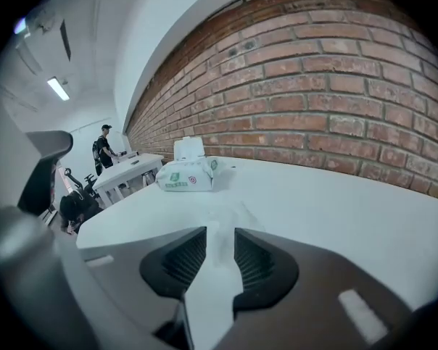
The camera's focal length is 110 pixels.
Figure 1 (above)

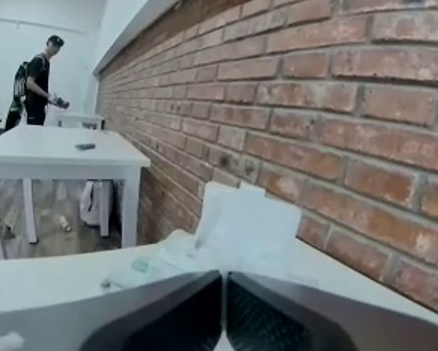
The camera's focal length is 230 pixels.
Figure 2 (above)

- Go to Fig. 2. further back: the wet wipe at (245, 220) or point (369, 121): point (369, 121)
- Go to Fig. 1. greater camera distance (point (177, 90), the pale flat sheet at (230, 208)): point (177, 90)
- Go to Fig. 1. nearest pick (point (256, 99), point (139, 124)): point (256, 99)
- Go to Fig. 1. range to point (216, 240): 148 millimeters
